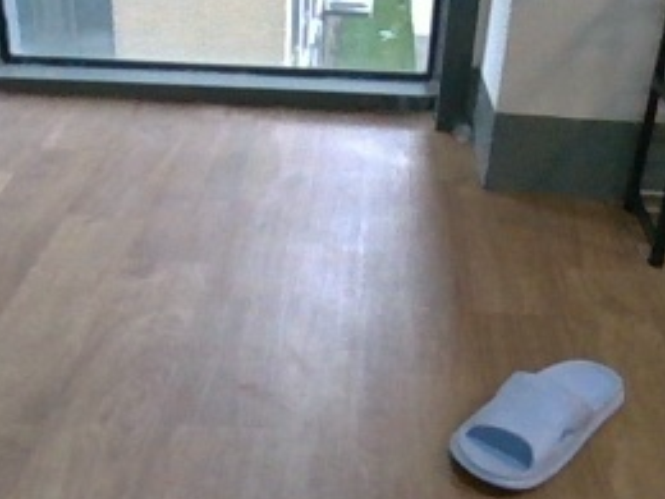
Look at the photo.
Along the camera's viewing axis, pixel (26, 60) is one hundred eighty-nine centimetres out.
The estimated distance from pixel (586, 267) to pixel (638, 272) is six centimetres.
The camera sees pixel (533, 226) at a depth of one hundred forty-one centimetres.
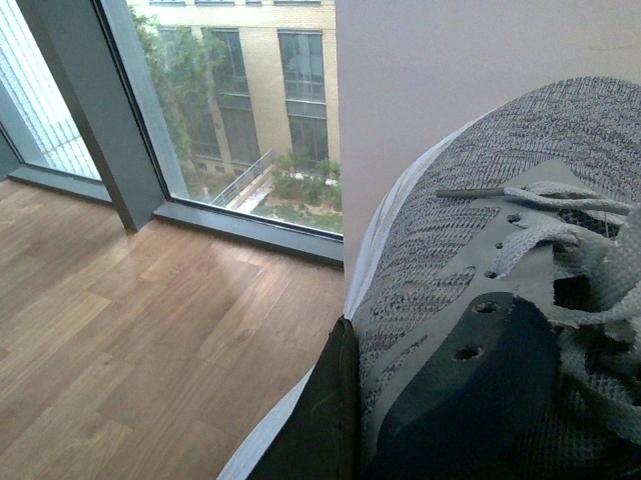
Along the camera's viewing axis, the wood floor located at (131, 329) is one hundred twelve centimetres out.
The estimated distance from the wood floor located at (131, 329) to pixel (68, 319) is twenty-one centimetres.
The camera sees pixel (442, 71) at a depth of forty-three centimetres.
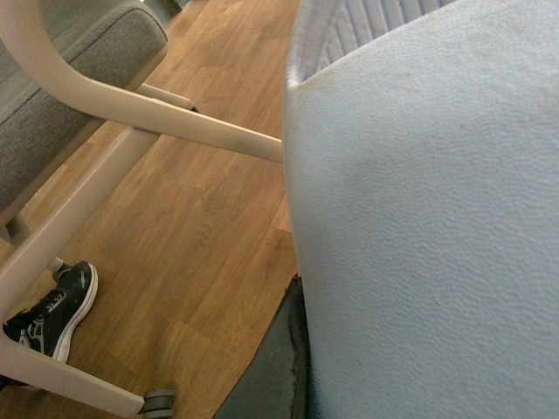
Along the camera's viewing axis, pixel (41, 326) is seventy-three centimetres out.
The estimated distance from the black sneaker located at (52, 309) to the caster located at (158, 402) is thirty-six centimetres.
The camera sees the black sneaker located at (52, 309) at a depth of seventy-five centimetres.
